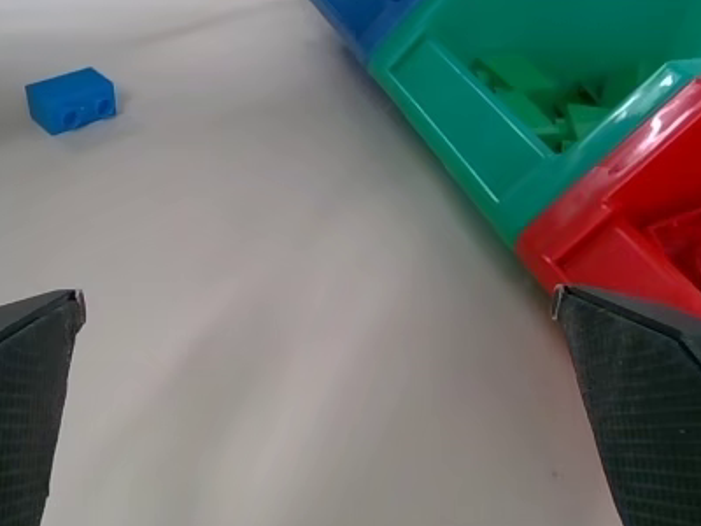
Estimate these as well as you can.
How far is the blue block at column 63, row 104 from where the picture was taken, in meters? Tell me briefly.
The camera sees the blue block at column 63, row 104 at a depth of 0.273m.
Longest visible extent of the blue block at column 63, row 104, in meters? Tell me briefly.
A ruler laid along the blue block at column 63, row 104 would read about 0.034m.
